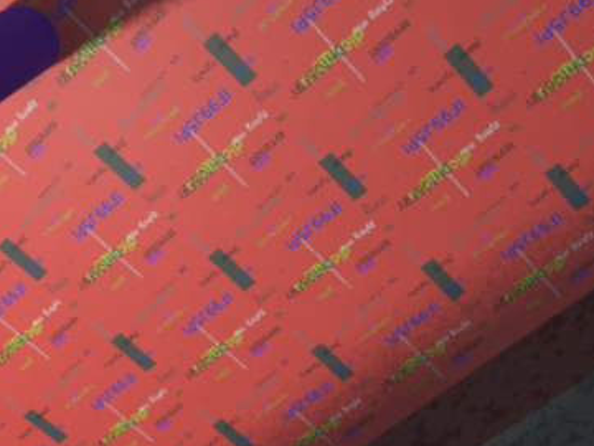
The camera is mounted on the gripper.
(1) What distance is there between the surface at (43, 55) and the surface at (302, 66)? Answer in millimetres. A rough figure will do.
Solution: approx. 326 mm
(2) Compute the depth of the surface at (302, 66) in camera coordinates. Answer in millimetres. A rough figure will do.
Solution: approx. 1013 mm
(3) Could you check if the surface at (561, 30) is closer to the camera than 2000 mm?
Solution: yes
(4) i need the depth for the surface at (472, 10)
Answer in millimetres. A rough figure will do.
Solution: approx. 971 mm
